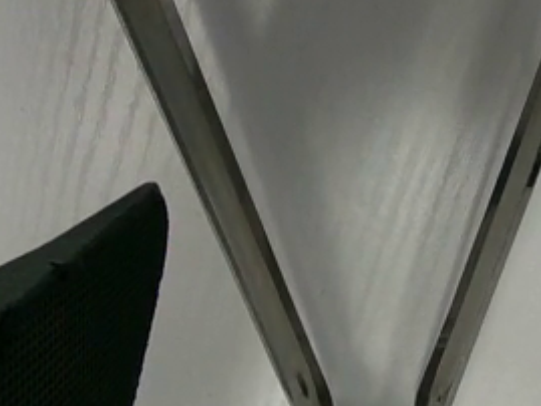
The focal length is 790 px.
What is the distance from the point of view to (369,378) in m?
0.204

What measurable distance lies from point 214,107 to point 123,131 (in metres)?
0.022

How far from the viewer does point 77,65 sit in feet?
0.564

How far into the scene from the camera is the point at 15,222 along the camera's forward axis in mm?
197

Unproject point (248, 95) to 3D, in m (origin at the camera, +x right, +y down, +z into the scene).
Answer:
(-0.004, -0.023, 0.168)

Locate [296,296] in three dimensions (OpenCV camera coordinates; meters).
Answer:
(0.007, 0.022, 0.194)

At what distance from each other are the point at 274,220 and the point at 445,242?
0.128 ft

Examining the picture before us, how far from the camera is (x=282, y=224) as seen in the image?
0.183 meters

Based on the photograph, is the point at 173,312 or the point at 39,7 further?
the point at 173,312

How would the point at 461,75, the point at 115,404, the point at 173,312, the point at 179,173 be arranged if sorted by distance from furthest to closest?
the point at 173,312 > the point at 179,173 > the point at 461,75 > the point at 115,404

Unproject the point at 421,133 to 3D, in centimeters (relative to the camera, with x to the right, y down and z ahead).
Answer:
(3.2, -1.5, 16.5)

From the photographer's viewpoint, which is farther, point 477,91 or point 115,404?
point 477,91

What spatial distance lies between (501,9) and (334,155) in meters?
0.048

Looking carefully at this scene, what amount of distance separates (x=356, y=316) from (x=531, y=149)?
60mm

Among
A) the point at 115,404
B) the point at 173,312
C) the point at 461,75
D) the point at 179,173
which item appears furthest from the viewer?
the point at 173,312

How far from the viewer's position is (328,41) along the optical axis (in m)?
0.158

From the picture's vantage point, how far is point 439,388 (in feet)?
0.660

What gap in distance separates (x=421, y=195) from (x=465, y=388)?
5.8 centimetres

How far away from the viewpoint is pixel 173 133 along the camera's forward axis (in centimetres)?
17.6

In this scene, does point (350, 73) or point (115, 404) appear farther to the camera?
point (350, 73)

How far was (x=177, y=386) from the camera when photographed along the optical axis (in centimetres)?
21.6

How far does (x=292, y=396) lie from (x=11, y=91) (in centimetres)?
10.1

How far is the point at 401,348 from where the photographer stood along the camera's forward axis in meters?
0.197
